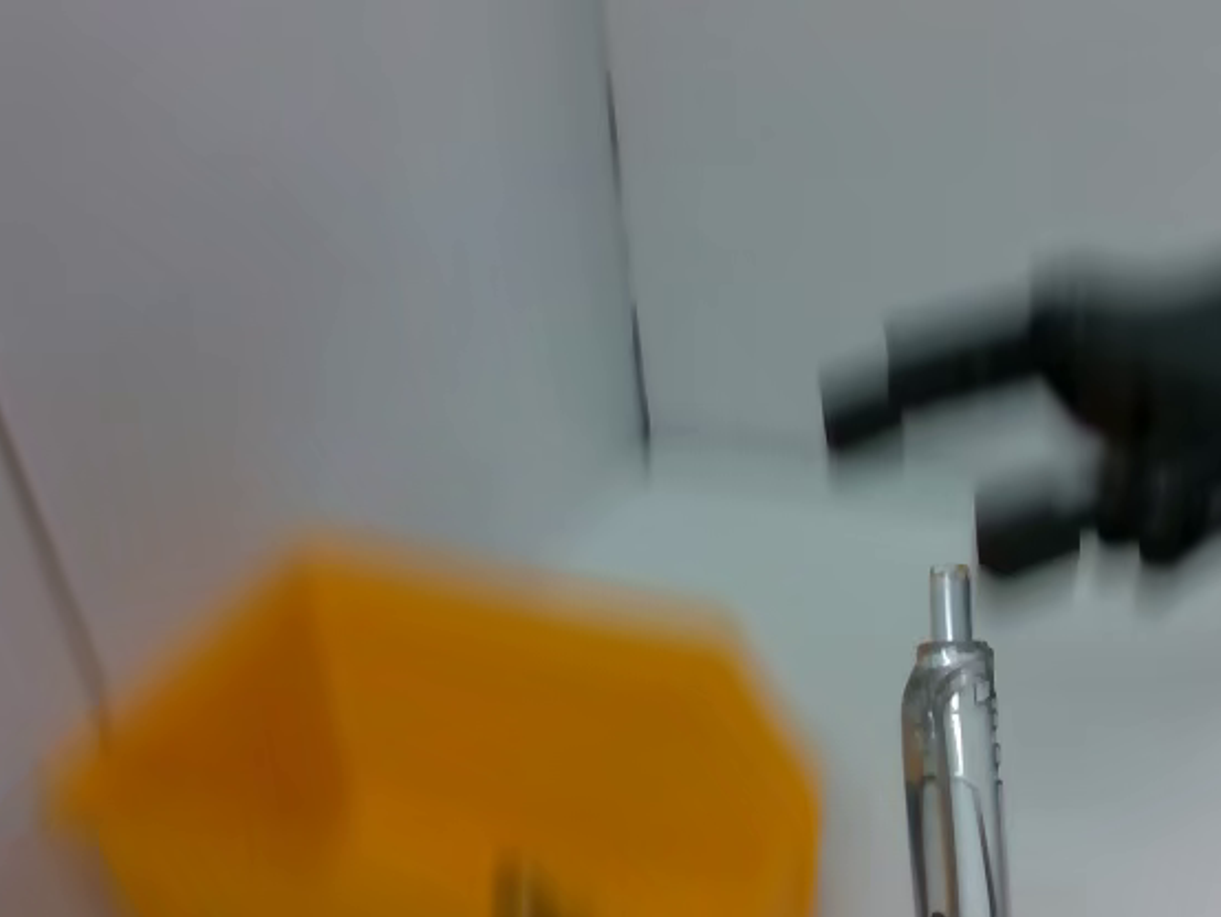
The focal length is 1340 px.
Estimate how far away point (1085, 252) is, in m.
0.65
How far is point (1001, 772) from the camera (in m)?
0.56
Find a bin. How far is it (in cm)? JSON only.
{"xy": [441, 827], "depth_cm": 55.7}
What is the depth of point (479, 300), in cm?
63.4
